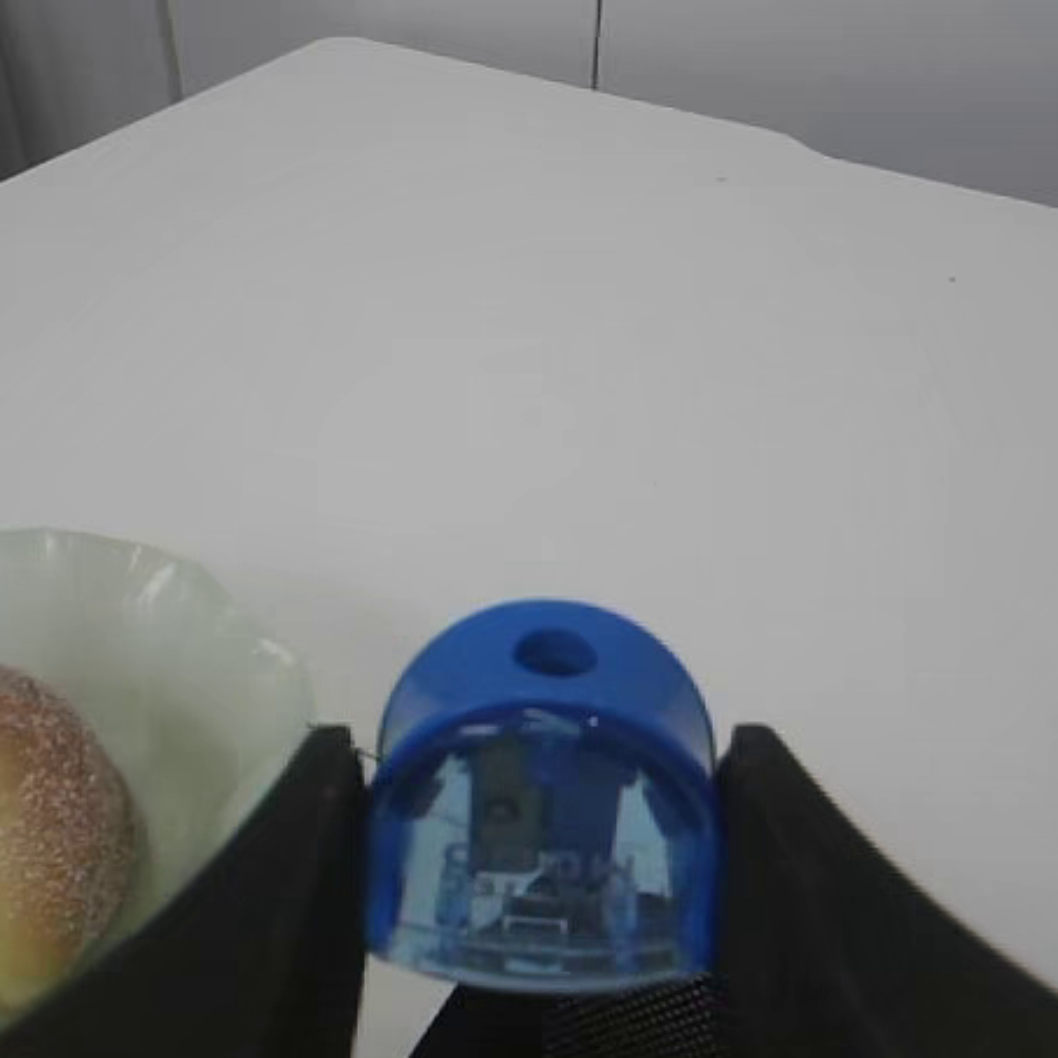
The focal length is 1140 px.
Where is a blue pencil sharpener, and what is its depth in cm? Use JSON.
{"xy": [545, 823], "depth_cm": 11.0}
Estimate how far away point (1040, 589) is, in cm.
47.7
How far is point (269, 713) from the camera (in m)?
0.362
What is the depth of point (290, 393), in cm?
58.4
